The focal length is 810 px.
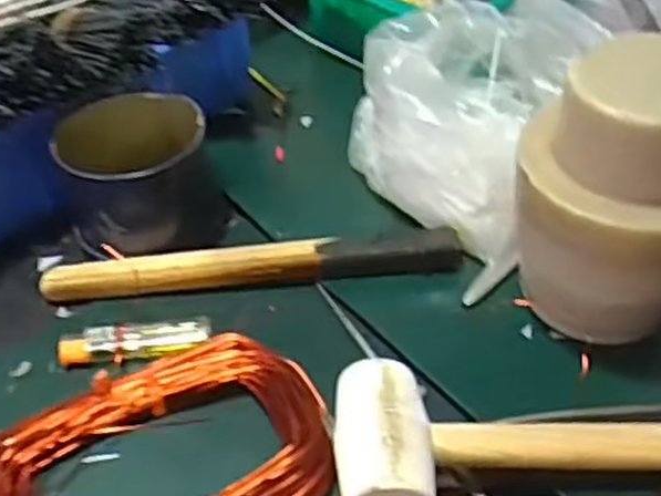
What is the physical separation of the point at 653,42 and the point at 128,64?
296mm

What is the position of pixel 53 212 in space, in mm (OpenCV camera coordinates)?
(-189, -25, 545)

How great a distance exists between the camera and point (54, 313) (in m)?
0.502

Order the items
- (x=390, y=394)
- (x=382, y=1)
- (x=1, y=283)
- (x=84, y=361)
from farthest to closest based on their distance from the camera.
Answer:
(x=382, y=1) → (x=1, y=283) → (x=84, y=361) → (x=390, y=394)

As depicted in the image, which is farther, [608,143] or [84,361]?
[84,361]

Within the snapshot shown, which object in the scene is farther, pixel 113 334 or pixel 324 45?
pixel 324 45

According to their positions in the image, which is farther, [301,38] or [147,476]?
[301,38]

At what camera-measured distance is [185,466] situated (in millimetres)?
419

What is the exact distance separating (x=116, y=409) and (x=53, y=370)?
6.4 centimetres

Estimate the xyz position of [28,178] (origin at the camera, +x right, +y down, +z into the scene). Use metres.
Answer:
(-0.203, -0.046, 0.534)

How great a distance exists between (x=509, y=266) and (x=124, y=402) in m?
0.242

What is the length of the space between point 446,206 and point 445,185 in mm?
15

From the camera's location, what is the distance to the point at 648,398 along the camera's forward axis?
17.13 inches

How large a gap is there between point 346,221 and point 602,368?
0.186 meters

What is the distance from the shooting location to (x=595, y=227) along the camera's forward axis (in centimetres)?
38.7

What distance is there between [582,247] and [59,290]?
31.3cm

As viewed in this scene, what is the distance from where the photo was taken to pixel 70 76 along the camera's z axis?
0.499 meters

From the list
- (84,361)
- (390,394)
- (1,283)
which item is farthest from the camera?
(1,283)

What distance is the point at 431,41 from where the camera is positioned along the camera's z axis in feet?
1.814

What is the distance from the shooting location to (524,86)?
57.7 centimetres

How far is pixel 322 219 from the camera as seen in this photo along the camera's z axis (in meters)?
0.543

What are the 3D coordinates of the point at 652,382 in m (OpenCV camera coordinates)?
(0.175, 0.073, 0.443)

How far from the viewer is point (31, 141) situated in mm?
525
